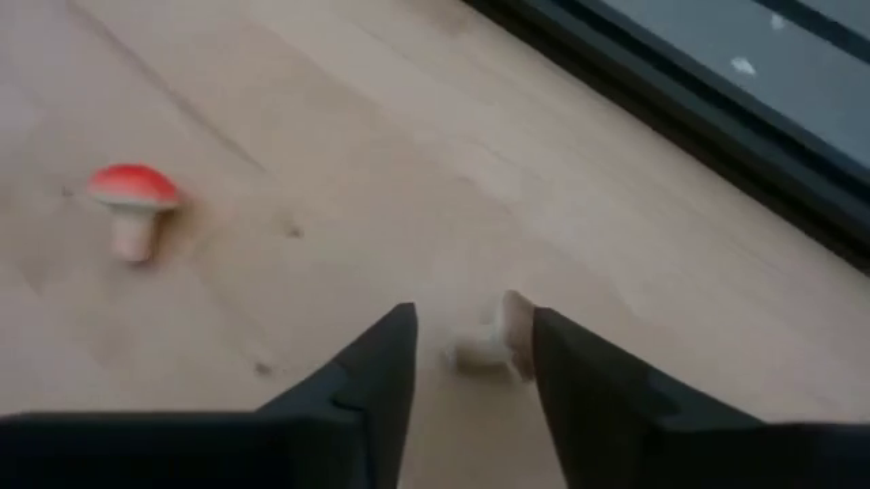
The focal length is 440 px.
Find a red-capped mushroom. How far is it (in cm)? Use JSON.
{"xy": [131, 188], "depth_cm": 15.4}
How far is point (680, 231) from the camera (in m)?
0.161
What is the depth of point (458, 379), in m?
0.152
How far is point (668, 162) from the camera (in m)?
0.168
